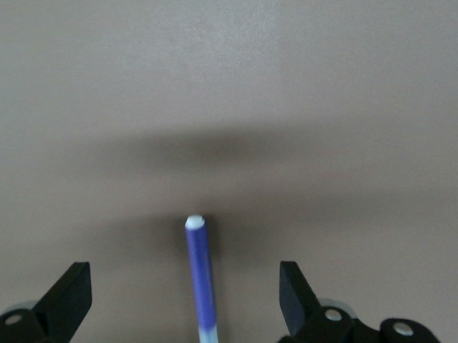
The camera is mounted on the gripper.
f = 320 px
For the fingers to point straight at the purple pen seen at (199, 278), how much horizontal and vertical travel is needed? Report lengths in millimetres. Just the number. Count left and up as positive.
-5, -47
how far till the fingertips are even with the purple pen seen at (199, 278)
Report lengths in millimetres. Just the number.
83
